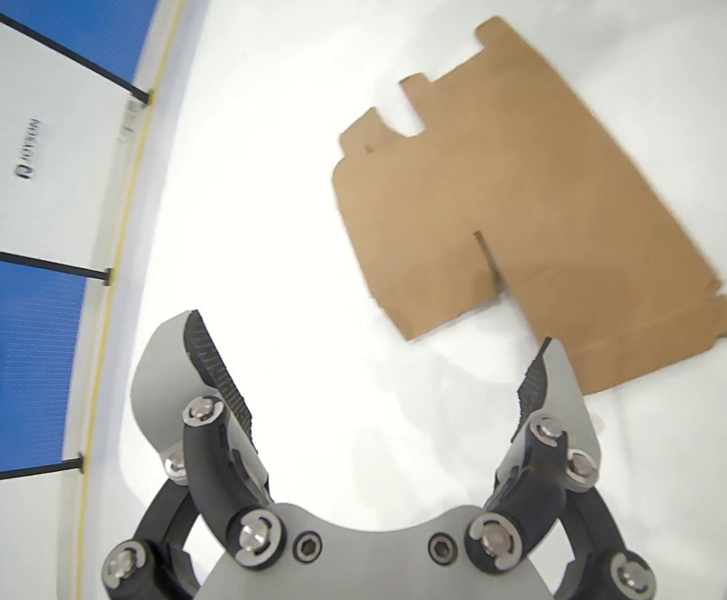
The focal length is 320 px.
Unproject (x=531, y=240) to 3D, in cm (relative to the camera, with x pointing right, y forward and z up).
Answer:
(9.1, 17.2, 3.2)

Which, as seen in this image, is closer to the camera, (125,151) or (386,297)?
(386,297)

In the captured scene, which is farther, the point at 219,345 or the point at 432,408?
the point at 219,345

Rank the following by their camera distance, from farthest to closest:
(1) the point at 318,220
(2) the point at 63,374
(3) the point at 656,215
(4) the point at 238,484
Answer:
(2) the point at 63,374 > (1) the point at 318,220 > (3) the point at 656,215 > (4) the point at 238,484

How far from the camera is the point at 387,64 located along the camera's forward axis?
0.856ft

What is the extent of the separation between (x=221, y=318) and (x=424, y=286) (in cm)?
22.3

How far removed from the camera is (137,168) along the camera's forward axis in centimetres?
239.1

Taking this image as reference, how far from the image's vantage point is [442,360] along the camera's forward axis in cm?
19.2

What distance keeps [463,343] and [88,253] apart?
3.00 metres

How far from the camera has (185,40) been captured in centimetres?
232.7

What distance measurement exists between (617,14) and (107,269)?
306.5cm

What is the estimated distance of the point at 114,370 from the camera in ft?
6.87

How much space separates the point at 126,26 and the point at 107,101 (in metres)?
0.61

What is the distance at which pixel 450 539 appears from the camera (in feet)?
0.18

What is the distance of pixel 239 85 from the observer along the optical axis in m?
0.39

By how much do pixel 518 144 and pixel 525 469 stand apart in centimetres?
18.1

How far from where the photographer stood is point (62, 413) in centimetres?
219.1

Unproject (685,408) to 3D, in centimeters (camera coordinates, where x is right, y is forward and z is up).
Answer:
(14.2, 12.5, -4.7)

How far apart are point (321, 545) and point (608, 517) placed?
7.2 centimetres

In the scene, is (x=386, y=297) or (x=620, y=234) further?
(x=386, y=297)

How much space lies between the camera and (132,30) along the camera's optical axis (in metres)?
2.42

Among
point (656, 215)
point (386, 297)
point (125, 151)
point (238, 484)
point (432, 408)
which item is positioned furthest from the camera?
point (125, 151)

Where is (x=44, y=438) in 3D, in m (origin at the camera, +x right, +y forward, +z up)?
(-2.275, 2.095, -0.970)
